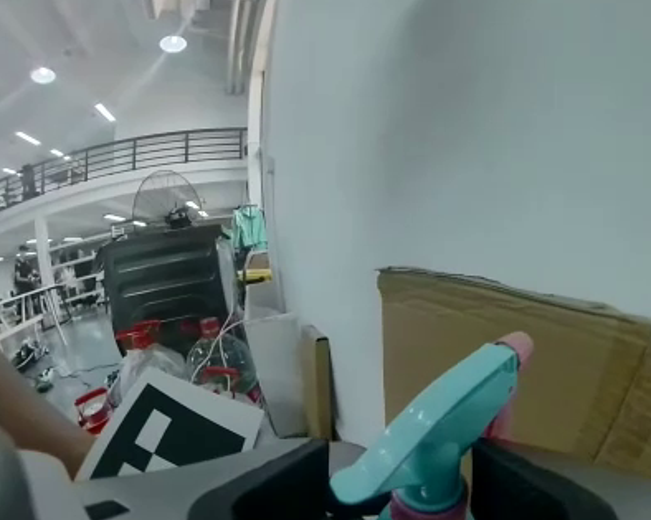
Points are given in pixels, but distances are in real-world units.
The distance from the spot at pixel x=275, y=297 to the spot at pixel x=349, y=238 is 152 cm.
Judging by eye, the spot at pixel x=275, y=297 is 191 cm from the camera.
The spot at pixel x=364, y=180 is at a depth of 41 cm.
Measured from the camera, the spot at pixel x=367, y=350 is 45 cm away.
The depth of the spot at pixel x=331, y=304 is 64 cm.
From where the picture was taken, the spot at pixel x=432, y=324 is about 24 cm away.
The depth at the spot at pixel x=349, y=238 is 49 cm.
